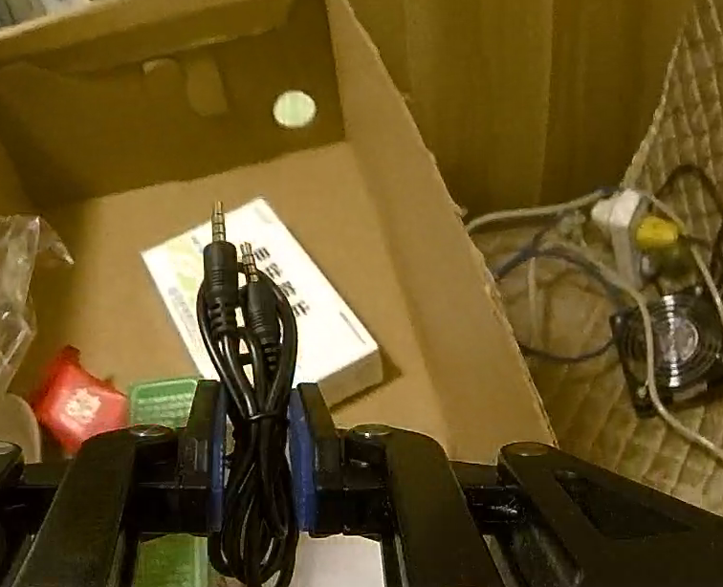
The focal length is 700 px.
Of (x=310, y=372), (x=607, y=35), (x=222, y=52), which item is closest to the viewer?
(x=310, y=372)

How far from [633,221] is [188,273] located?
540 millimetres

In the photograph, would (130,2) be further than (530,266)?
No

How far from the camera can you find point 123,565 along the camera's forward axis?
2.70 inches

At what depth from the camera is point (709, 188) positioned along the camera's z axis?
69.8 centimetres

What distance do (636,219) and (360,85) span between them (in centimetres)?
49.7

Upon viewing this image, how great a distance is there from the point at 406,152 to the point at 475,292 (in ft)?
0.257

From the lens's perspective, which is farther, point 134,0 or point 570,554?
point 134,0

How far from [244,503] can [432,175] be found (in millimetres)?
121

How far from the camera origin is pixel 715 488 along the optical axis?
24.25 inches

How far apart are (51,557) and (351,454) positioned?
55 millimetres

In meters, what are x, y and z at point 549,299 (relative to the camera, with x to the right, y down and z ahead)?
(0.203, 0.009, 0.755)

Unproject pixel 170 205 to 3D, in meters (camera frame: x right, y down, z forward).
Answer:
(-0.116, -0.053, 0.423)

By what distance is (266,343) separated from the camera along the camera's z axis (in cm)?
15.2

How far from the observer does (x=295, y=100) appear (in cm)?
41.9

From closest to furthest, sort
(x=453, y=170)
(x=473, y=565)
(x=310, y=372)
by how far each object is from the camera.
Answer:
(x=473, y=565), (x=310, y=372), (x=453, y=170)

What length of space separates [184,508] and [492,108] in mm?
799

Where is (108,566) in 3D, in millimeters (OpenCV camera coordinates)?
(-24, 27, 63)

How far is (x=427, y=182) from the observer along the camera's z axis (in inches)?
8.89

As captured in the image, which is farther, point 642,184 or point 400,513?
point 642,184

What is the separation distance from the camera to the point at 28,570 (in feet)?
0.196

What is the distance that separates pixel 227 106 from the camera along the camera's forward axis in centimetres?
40.4

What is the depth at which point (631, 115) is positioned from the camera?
0.877 metres
